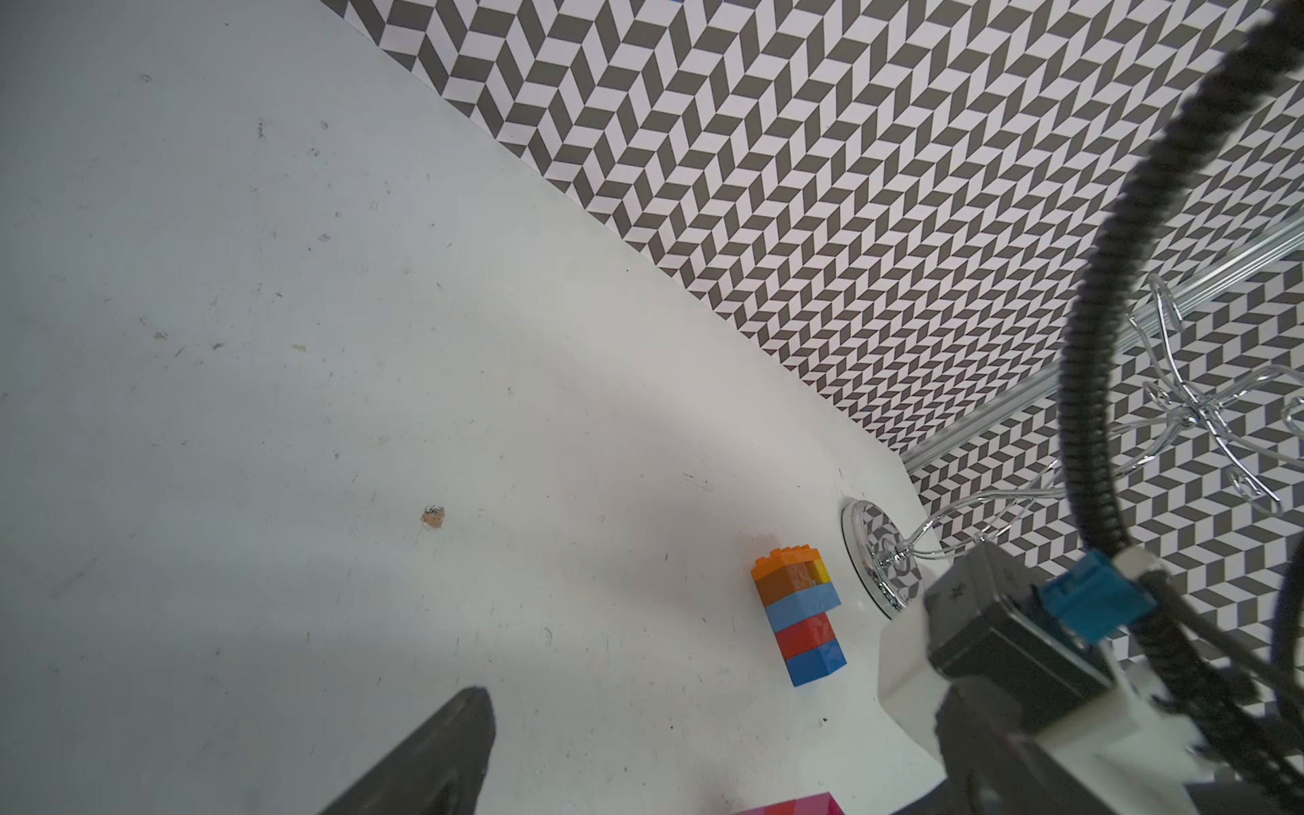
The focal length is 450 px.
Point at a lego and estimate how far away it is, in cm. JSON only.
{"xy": [812, 601], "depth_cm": 35.5}
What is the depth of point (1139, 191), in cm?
9.7
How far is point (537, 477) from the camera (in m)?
0.273
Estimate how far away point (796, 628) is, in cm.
34.6
